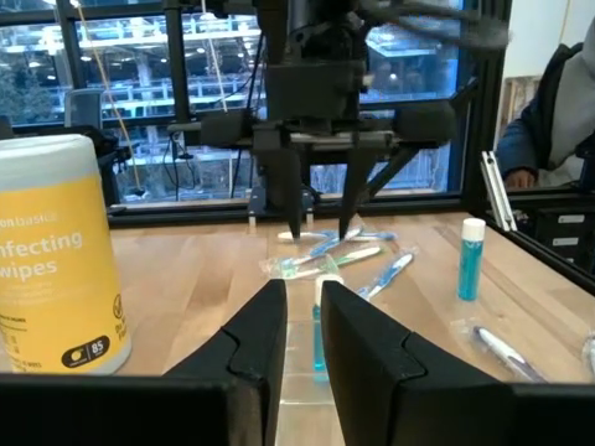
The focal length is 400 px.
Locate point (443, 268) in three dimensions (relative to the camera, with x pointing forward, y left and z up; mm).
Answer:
(560, -196, -62)

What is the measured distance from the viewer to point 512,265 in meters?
0.562

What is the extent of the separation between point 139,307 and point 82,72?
3.413 metres

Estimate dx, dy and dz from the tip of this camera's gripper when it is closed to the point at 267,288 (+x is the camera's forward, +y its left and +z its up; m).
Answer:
(-0.011, 0.008, 0.004)

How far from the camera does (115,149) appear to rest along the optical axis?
7.346 feet

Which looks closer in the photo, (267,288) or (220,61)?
(267,288)

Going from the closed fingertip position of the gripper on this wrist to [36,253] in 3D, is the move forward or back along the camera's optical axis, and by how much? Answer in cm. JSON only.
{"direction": "forward", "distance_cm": 18.1}

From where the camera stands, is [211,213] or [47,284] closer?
[47,284]

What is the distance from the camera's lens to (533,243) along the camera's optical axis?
62.8 centimetres

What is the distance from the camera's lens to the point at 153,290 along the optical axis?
1.691 ft

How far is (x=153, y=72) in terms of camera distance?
3.206m

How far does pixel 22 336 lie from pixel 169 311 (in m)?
0.173

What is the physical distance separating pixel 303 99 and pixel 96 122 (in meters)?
2.803

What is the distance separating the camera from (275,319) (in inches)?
3.15

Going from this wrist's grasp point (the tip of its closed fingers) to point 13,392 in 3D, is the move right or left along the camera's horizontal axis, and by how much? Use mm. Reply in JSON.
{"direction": "left", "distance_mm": 26}

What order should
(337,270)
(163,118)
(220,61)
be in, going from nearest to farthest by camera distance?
(337,270)
(220,61)
(163,118)

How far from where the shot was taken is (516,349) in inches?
15.36

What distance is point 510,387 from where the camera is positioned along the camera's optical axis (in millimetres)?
38

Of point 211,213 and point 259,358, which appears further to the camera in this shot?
point 211,213

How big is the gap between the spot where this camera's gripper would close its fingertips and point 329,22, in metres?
0.249

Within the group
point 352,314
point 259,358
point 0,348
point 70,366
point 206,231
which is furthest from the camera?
point 206,231

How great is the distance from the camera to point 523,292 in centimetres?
49.2

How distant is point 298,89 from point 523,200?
674 millimetres

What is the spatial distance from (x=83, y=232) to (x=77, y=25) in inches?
140.73

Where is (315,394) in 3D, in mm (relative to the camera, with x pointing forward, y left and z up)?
(337, -14, -144)

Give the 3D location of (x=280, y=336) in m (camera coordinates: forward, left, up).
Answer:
(0.079, 0.003, -0.022)

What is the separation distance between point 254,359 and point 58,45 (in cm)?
387.7
